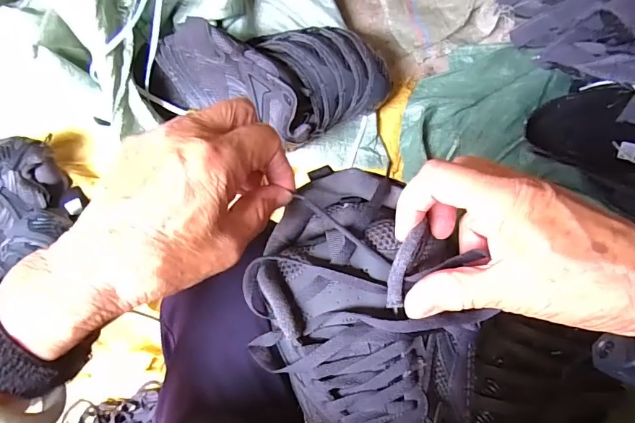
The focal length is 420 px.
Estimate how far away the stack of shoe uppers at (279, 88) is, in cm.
66.1
